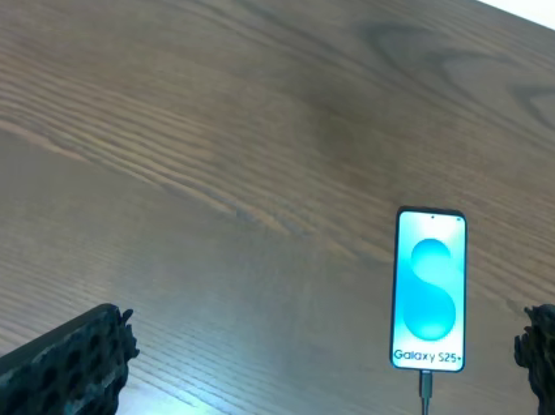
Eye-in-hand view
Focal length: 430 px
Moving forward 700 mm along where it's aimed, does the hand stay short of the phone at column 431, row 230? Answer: No
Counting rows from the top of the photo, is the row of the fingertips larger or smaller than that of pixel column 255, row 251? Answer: Larger
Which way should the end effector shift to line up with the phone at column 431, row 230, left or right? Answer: right
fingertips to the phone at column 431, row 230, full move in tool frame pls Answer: Right 114 mm / down 171 mm / forward 308 mm
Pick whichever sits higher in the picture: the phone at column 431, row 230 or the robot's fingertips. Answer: The phone at column 431, row 230
